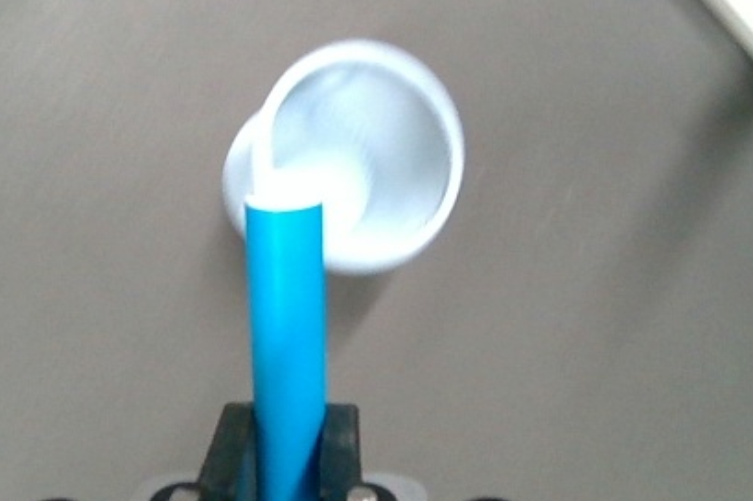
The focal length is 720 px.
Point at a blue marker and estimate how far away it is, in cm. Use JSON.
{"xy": [286, 262], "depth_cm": 13.6}
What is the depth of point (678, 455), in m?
0.444
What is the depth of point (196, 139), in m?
0.366
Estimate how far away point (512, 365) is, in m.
0.412
